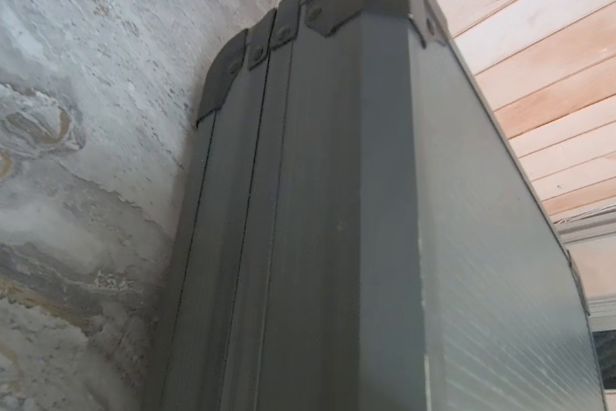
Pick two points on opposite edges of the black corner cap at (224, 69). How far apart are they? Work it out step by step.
Real size: about 4.2 cm
Endpoints: (197, 121), (245, 30)
Size in pixels = sqrt((245 - 197)^2 + (121 - 30)^2) = 103 px
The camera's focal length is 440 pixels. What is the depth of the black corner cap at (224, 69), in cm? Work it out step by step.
Depth = focal length * real size / size in pixels = 440 * 4.2 / 103 = 17.9 cm
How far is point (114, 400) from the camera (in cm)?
14.6
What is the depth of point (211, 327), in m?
0.130
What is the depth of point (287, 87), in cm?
15.3
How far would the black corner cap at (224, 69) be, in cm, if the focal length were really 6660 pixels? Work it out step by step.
Depth = focal length * real size / size in pixels = 6660 * 4.2 / 103 = 271.6 cm
